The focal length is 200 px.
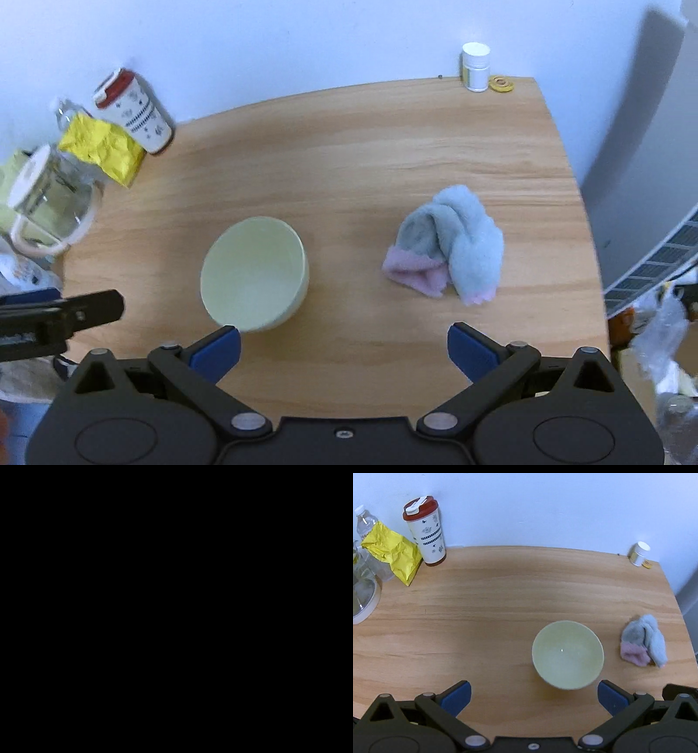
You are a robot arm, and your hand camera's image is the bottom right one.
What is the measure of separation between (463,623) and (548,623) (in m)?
0.173

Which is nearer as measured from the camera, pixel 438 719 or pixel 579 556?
pixel 438 719

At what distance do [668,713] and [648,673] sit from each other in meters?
0.344

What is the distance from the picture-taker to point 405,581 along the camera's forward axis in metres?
0.431

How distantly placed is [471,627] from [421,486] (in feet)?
1.200

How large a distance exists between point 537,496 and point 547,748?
475 millimetres

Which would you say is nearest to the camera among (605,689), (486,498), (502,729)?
(605,689)

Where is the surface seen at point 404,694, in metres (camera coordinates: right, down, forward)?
(-0.234, 0.150, 0.306)

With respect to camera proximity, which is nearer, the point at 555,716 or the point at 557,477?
the point at 555,716

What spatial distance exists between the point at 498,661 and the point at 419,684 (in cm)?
16.3

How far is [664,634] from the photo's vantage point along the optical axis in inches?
15.30

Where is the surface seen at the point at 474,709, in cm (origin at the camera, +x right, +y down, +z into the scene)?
(-8.9, 16.1, 30.2)

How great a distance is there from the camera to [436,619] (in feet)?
1.304

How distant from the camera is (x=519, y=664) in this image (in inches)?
13.80

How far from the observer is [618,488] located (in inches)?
14.33

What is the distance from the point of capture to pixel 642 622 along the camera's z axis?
352 millimetres

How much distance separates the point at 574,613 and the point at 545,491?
0.940 feet

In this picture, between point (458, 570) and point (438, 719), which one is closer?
point (438, 719)

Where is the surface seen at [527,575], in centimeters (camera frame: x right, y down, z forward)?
(0.3, -9.0, 47.0)

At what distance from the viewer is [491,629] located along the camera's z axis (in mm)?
388

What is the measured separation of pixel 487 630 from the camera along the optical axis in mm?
388

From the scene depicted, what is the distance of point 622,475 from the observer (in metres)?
0.332

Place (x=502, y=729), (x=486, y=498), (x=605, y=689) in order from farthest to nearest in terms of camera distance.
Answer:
(x=486, y=498) > (x=502, y=729) > (x=605, y=689)
